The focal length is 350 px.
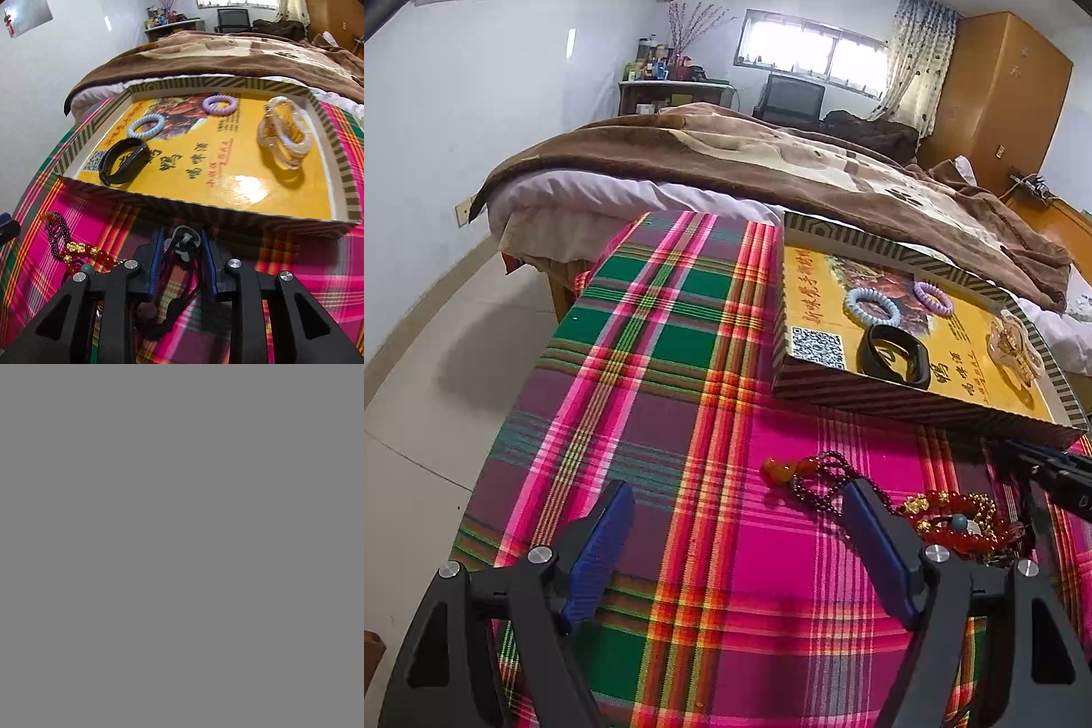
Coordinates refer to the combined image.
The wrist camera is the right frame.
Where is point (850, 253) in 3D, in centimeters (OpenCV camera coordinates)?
(13.5, -12.5, 35.6)

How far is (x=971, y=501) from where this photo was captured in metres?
0.161

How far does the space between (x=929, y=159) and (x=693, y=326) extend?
2.610m

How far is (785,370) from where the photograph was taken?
0.606ft

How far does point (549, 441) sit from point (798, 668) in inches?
6.40

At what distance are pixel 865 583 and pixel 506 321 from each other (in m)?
1.123

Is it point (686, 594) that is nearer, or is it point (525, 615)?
point (525, 615)

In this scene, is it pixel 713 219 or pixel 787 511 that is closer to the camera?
pixel 787 511

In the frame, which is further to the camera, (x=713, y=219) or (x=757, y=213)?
(x=757, y=213)

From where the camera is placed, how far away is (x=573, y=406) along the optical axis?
0.177m

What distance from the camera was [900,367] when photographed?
0.238 m

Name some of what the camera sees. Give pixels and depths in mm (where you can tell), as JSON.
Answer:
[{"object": "plaid cloth", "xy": [643, 348], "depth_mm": 217}, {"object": "bead string", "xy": [823, 482]}, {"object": "brown blanket", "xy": [772, 163], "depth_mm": 784}, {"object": "wooden wardrobe", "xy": [1002, 84]}]

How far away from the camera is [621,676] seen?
0.089m

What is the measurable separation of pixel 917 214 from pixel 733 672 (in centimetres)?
101.3

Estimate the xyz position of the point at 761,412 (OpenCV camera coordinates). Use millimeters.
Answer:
(19, 28, 195)

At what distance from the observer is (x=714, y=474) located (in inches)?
6.44

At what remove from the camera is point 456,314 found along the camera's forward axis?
92.1cm

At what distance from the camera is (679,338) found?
0.227 meters
